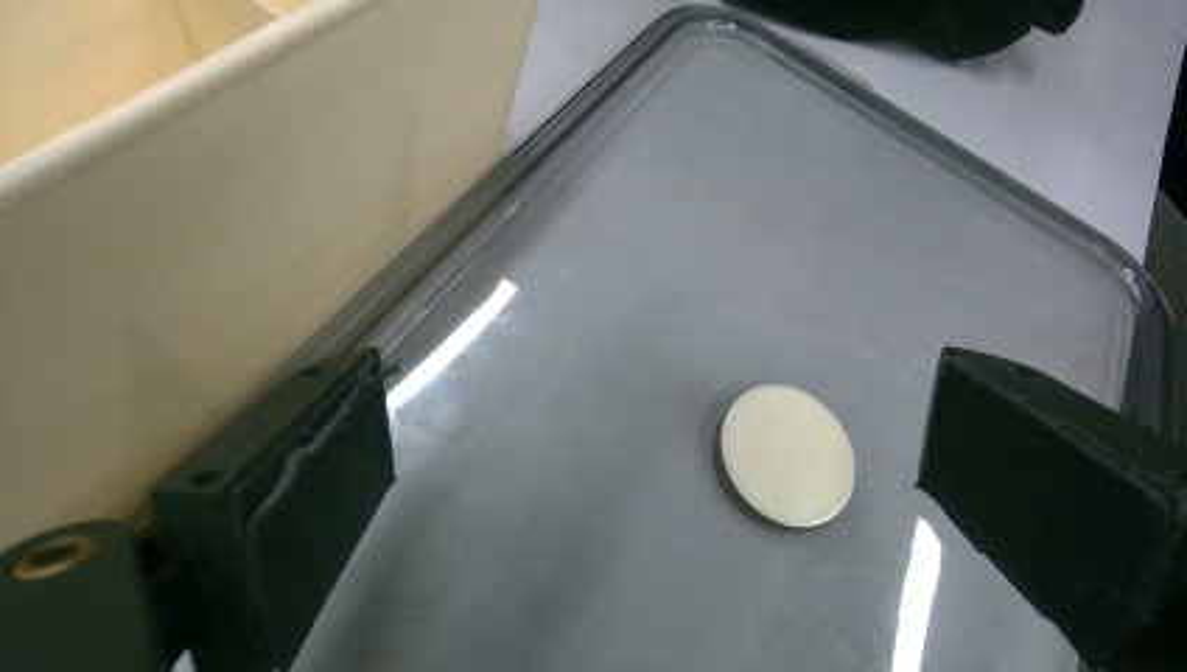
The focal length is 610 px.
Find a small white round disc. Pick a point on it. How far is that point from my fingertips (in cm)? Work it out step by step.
Where the fingertips would meet: pixel (645, 376), depth: about 11.4 cm
Small white round disc: pixel (785, 441), depth: about 14.8 cm
Ahead = object depth - fingertip depth = 14.8 - 11.4 = 3.4 cm
Right of the fingertips: about 3.7 cm
Down from the fingertips: about 1.8 cm
Straight-line distance = sqrt(ahead^2 + right^2 + down^2) = sqrt(3.4^2 + 3.7^2 + 1.8^2) = 5.3 cm
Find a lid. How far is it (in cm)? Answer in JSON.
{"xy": [734, 236], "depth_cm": 18.0}
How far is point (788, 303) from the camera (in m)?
0.173
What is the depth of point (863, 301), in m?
0.180
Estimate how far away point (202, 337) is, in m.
0.099
